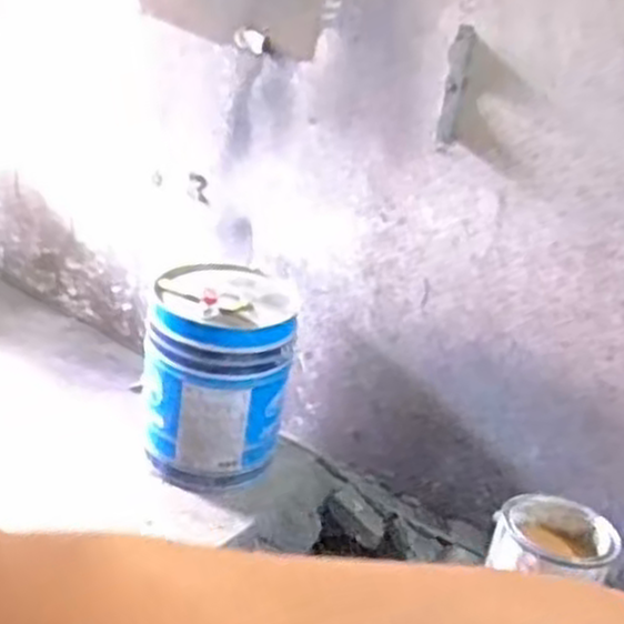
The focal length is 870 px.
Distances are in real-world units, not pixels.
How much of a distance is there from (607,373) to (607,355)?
0.093ft

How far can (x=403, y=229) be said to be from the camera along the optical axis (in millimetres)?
1594

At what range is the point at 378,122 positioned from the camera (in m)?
1.57

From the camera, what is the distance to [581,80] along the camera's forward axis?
1373 millimetres

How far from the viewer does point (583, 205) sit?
1413mm

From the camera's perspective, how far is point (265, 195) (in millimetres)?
1762

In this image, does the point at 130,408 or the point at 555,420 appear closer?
the point at 555,420

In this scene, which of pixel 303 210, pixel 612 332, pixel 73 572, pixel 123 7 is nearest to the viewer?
pixel 73 572

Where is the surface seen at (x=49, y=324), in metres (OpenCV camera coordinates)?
(-0.714, 0.033, 2.288)

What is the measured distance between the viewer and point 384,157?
5.198 ft

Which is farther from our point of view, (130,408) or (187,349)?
(130,408)

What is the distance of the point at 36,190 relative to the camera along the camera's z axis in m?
2.26

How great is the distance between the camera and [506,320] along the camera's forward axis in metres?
1.53

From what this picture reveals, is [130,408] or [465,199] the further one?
[130,408]

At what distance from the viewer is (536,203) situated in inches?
57.20

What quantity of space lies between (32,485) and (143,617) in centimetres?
159.0

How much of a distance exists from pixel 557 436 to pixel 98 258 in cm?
118.9

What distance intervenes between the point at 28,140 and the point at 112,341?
0.56m

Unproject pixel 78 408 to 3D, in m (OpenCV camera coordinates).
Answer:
(-0.523, 0.213, 1.874)

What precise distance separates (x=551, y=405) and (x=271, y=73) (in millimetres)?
777

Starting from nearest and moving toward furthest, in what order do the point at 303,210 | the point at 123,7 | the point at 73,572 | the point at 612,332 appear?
the point at 73,572
the point at 612,332
the point at 303,210
the point at 123,7

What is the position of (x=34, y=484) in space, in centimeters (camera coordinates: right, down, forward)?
(-55.4, 34.3, 164.9)

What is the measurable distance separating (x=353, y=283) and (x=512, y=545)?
586 millimetres
